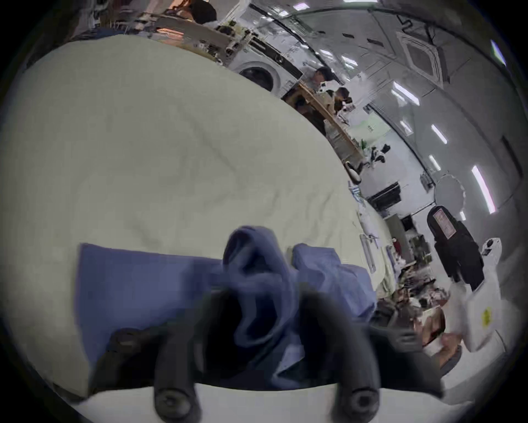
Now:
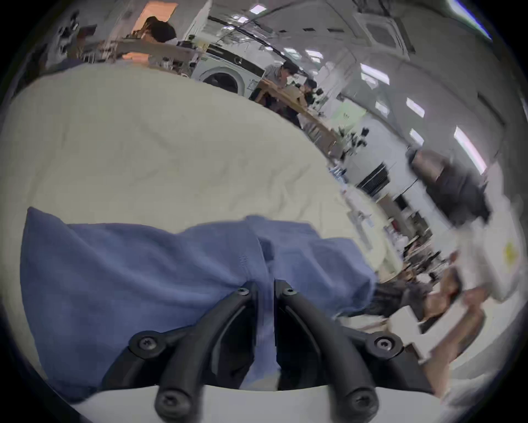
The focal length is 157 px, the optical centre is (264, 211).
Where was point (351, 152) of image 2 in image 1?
[368, 165]
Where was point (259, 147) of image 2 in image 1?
[299, 165]
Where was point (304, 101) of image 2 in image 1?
[333, 108]
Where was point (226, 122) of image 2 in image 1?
[271, 134]
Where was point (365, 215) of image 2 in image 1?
[374, 238]
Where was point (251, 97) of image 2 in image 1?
[283, 97]
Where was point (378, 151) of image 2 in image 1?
[395, 170]
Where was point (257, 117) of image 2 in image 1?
[293, 126]
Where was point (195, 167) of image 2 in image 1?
[255, 191]
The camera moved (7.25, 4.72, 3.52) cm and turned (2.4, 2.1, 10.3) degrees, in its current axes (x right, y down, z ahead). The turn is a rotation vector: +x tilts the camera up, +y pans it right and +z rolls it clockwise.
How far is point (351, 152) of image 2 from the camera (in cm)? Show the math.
Match in image 1: (368, 165)
Lens distortion: too large to triangulate
Depth ≈ 351.5 cm
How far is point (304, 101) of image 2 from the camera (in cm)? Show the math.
Match in image 1: (333, 108)
Lens distortion: too large to triangulate
Depth ≈ 192.9 cm
